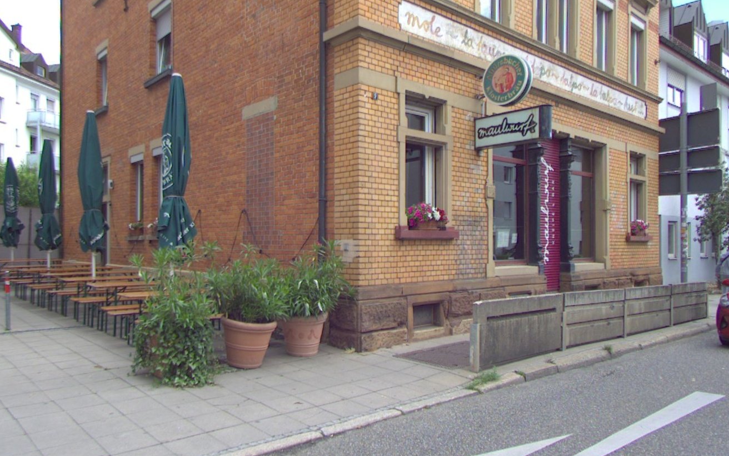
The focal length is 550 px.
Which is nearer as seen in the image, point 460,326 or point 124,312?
point 124,312

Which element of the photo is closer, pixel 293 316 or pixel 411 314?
pixel 293 316

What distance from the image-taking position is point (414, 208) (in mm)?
8532

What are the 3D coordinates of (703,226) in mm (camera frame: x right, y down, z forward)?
(12010, -41, 21026)

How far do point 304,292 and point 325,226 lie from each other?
1.37 m

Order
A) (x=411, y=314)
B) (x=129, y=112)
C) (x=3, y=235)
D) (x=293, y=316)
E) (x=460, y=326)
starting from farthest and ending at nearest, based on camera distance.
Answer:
(x=3, y=235), (x=129, y=112), (x=460, y=326), (x=411, y=314), (x=293, y=316)

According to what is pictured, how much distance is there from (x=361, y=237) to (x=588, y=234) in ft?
26.0

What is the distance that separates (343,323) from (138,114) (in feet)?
28.9

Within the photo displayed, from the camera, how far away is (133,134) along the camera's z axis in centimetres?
1365

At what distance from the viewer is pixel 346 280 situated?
7836 millimetres

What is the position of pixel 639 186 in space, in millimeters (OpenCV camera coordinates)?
(7037, -1036, 15056)

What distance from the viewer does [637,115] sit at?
14145 millimetres

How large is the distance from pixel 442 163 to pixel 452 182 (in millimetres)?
337

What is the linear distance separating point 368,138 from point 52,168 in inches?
351

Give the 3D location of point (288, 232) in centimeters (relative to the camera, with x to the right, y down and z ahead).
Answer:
(-126, 8, 894)

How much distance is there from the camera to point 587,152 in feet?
44.6

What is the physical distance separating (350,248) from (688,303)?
7.69 meters

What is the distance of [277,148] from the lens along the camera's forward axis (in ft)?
29.9

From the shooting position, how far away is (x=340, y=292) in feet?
25.7

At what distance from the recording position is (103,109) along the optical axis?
49.9 feet

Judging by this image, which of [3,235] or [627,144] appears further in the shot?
[3,235]

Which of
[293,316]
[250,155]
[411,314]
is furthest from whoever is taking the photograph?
[250,155]

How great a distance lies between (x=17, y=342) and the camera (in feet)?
24.4
